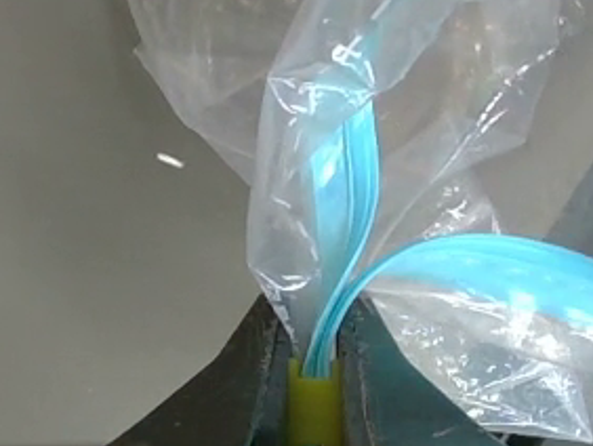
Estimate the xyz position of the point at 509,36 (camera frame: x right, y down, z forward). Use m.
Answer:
(0.067, -0.059, 0.256)

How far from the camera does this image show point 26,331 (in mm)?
239

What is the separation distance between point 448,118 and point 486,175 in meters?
0.024

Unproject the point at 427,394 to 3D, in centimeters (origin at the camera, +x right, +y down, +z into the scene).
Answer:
(1.6, 2.1, 10.0)

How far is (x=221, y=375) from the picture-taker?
10.6 centimetres

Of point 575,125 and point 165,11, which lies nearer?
point 165,11

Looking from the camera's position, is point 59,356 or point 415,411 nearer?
point 415,411

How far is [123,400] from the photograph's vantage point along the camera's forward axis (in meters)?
0.249

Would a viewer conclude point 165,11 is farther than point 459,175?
No

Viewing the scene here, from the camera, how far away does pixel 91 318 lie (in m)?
0.242

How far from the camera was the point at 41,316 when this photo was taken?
0.784ft

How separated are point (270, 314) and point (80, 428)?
136 mm

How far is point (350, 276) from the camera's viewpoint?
133 mm

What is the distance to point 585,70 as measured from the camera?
0.266 metres

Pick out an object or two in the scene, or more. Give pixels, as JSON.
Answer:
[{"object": "teal-blue zip strip", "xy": [509, 278]}]

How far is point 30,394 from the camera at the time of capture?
242 millimetres

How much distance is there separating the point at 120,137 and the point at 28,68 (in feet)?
0.103

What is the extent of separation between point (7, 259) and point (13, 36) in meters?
0.062
